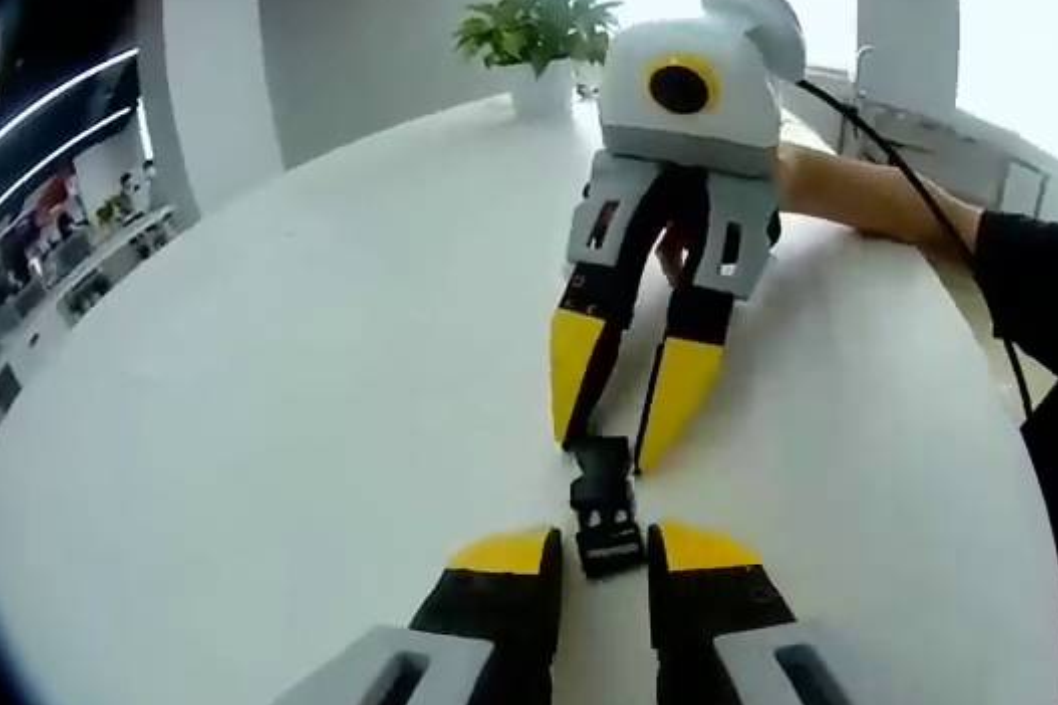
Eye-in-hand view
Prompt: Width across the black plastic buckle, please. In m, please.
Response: 0.019 m

